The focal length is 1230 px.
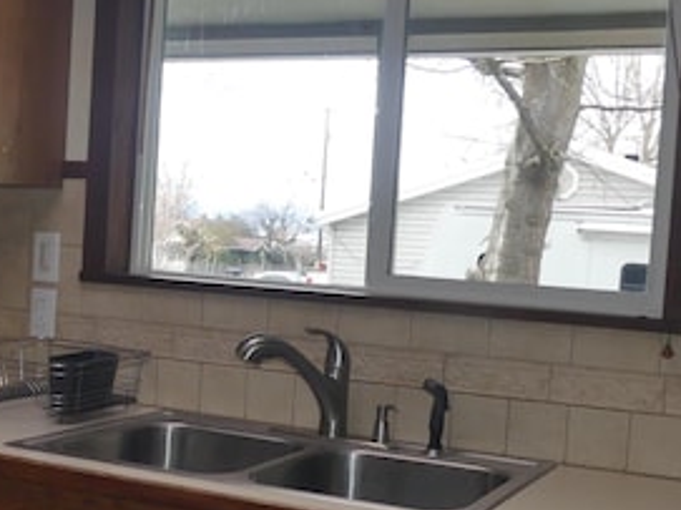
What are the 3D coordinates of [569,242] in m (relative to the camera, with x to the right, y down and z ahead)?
(0.47, -0.02, 2.61)

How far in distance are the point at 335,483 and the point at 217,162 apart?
0.89 metres

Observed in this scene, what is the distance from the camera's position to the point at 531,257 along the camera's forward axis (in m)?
2.63

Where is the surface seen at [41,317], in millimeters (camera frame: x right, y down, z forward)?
(-740, 155, 2989)

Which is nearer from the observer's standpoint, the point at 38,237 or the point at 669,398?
the point at 669,398

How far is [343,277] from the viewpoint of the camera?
281cm

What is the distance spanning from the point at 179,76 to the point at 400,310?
850mm

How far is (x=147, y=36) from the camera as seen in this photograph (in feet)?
9.73

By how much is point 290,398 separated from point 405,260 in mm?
395

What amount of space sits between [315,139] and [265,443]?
726 millimetres

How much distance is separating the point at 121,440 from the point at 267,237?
0.62 metres

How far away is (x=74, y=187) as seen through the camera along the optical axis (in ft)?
9.72

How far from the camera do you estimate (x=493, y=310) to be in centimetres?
253

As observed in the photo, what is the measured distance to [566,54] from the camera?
262cm

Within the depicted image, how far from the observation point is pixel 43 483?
2.12 m

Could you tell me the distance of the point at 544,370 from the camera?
249 cm

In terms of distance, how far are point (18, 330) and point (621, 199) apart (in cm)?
147

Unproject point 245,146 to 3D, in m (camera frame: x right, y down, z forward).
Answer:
(-0.23, -0.26, 2.93)

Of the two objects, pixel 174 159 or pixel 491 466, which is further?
pixel 174 159

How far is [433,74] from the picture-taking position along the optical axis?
2723 mm

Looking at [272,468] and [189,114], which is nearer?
[272,468]
